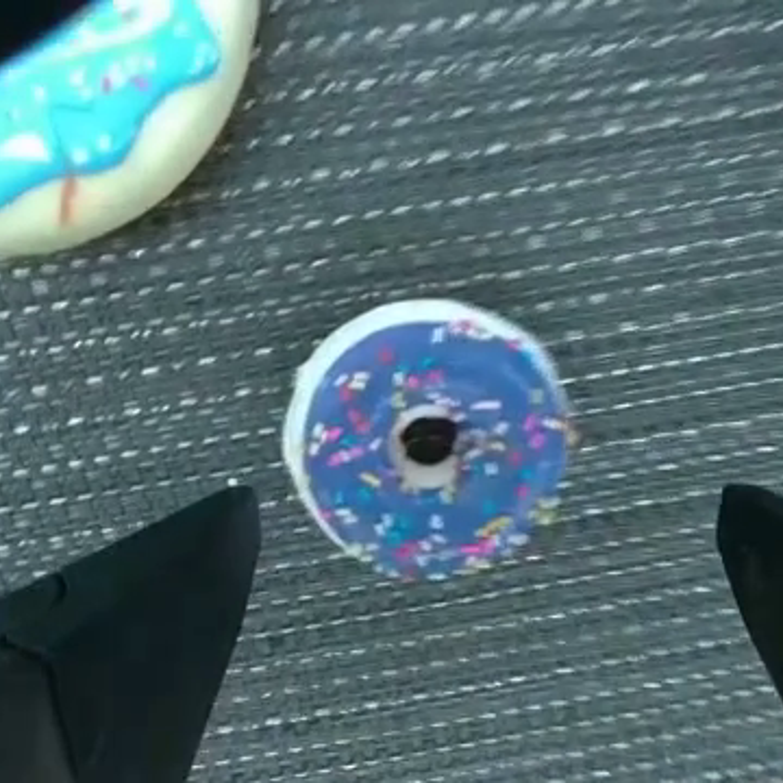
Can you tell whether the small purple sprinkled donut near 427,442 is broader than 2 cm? Yes
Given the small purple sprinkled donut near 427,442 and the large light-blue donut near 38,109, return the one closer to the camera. large light-blue donut
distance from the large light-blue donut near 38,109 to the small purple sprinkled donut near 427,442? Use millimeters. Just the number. 73
